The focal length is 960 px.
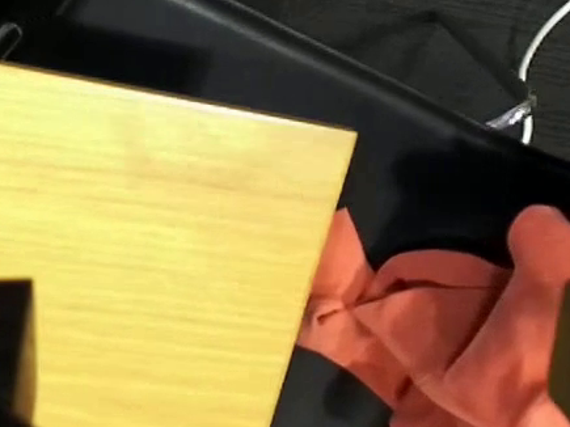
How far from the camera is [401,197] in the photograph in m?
0.858

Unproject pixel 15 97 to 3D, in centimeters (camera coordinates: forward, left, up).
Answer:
(46.3, 13.3, 5.8)

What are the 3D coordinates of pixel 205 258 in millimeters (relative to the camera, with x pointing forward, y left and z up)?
(519, 43, -24)

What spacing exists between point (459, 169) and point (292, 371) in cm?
23.7

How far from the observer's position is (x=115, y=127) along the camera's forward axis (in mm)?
481

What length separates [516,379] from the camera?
2.191 ft

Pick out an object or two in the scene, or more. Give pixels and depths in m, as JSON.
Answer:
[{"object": "coral cloth", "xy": [484, 349], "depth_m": 0.697}]

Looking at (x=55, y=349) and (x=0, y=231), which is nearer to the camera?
(x=0, y=231)

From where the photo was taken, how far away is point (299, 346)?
87.1 centimetres

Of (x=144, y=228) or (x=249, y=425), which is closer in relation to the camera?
(x=144, y=228)

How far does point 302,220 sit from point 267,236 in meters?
0.020

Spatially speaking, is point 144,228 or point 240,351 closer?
point 144,228

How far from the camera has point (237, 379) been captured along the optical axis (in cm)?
55.0

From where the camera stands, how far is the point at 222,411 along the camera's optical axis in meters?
0.556

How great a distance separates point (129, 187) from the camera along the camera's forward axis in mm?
494

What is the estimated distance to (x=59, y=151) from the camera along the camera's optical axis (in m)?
0.478

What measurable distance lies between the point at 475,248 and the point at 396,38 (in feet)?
1.778

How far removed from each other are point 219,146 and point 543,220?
0.277 meters
